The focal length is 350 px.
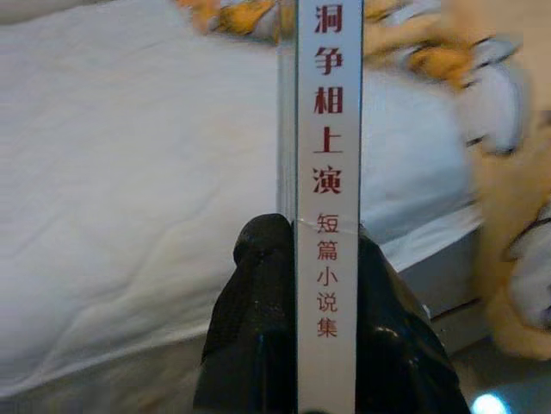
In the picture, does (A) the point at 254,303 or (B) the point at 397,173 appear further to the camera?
(B) the point at 397,173

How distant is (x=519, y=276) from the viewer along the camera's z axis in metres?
0.406

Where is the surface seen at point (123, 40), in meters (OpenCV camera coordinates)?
(-0.354, -0.385, 0.801)

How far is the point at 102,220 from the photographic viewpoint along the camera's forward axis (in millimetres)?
374

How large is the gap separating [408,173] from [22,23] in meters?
1.171

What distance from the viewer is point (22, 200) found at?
0.414 meters

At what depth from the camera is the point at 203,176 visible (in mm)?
401

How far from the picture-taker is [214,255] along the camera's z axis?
352 mm

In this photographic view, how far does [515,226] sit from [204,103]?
16.80 inches

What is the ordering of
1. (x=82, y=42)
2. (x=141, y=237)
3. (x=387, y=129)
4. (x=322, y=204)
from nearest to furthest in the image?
(x=322, y=204)
(x=141, y=237)
(x=387, y=129)
(x=82, y=42)

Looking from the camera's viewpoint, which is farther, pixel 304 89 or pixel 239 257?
pixel 239 257

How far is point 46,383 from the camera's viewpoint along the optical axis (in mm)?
332

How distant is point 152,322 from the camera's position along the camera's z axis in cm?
34.2

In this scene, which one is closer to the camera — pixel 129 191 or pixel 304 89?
pixel 304 89

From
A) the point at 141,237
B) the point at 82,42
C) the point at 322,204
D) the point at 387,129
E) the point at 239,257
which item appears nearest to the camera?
the point at 322,204

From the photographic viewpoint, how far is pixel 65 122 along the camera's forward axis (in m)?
0.540

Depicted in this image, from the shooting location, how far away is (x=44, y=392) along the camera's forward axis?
33.7cm

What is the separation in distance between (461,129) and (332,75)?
400mm

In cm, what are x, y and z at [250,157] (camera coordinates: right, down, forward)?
(-3.3, -6.0, 41.1)

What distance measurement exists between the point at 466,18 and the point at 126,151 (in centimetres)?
46.6

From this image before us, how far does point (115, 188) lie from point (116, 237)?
7.5 cm

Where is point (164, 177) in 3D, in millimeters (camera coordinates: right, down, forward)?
(-133, -37, 409)
